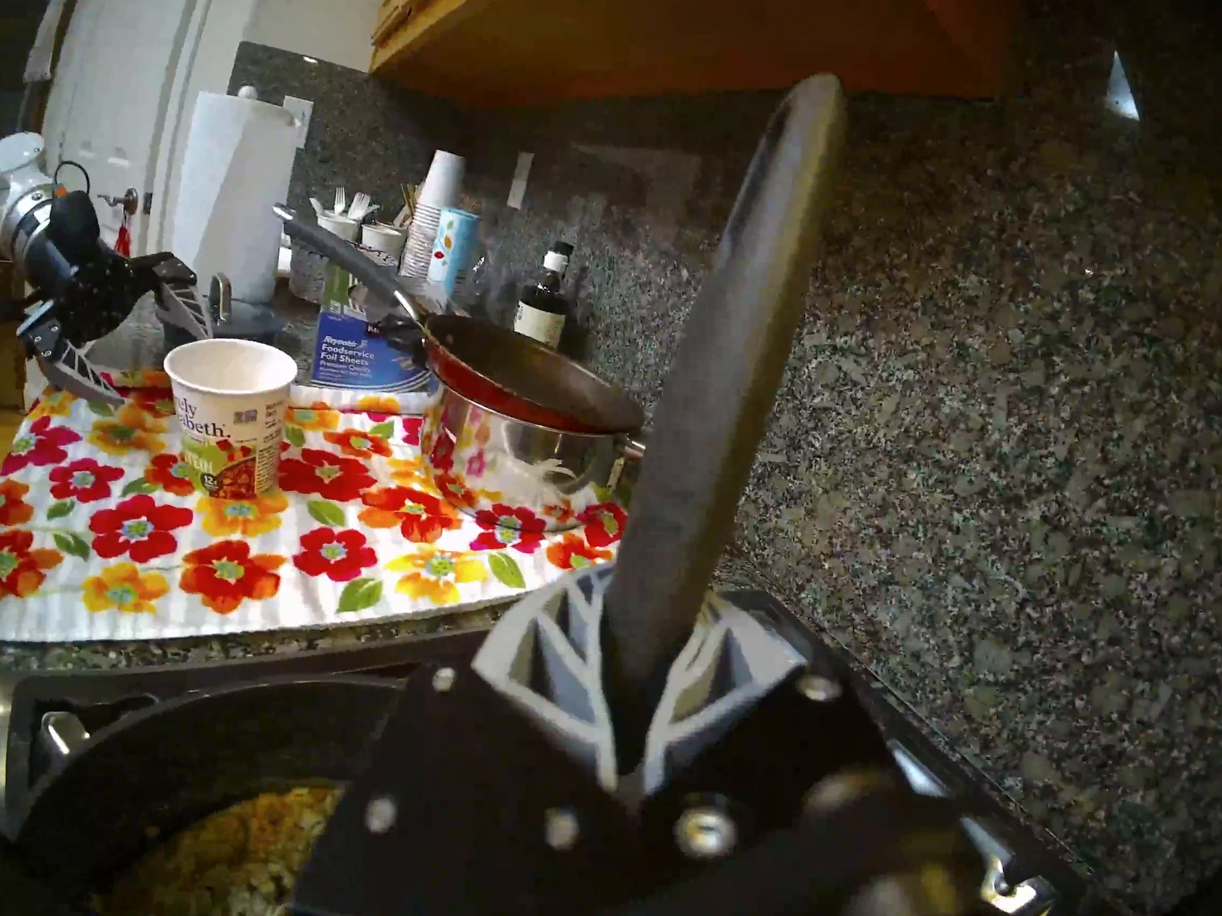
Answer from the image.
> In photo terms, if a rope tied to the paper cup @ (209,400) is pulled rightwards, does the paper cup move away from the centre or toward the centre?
toward the centre
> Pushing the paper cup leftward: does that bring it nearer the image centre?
no
